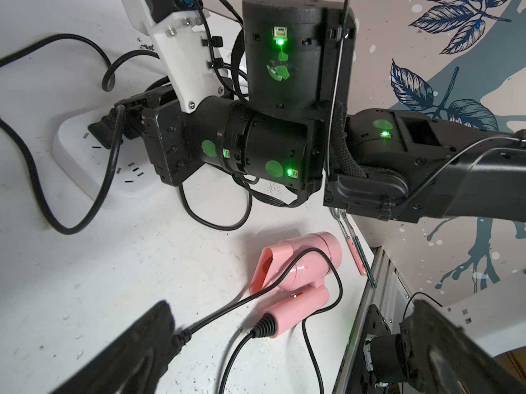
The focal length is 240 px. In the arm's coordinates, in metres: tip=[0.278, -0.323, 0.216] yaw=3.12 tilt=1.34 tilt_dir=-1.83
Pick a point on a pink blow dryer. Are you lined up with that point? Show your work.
Pink blow dryer: pixel (304, 280)
Going straight down, the gripper lands at: (115, 370)
Error right in the picture ≈ 0.182 m
Error up in the picture ≈ 0.108 m
Picture right, in the arm's axes = (cos(yaw), sin(yaw)) = (cos(3.12), sin(3.12)) = (-1.000, 0.022)
Picture up, in the arm's axes = (-sin(yaw), cos(yaw)) = (-0.022, -1.000)
Move = error right · picture right + error up · picture up = 0.182 · (-1.000, 0.022) + 0.108 · (-0.022, -1.000) = (-0.184, -0.104) m
Target = tip + move = (0.278, -0.323) + (-0.184, -0.104) = (0.094, -0.427) m
Length of the move = √((-0.184)² + (-0.104)²) = 0.211 m
Lined up (within 0.02 m)? 0.211 ≥ 0.02, so no
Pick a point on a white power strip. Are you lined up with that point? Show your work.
White power strip: pixel (80, 155)
Going straight down, the gripper lands at: (115, 370)
Error right in the picture ≈ -0.107 m
Error up in the picture ≈ 0.139 m
Picture right, in the arm's axes = (cos(yaw), sin(yaw)) = (cos(3.12), sin(3.12)) = (-1.000, 0.022)
Picture up, in the arm's axes = (-sin(yaw), cos(yaw)) = (-0.022, -1.000)
Move = error right · picture right + error up · picture up = -0.107 · (-1.000, 0.022) + 0.139 · (-0.022, -1.000) = (0.104, -0.141) m
Target = tip + move = (0.278, -0.323) + (0.104, -0.141) = (0.382, -0.464) m
Length of the move = √(0.104² + (-0.141)²) = 0.175 m
Lined up (within 0.02 m)? 0.175 ≥ 0.02, so no
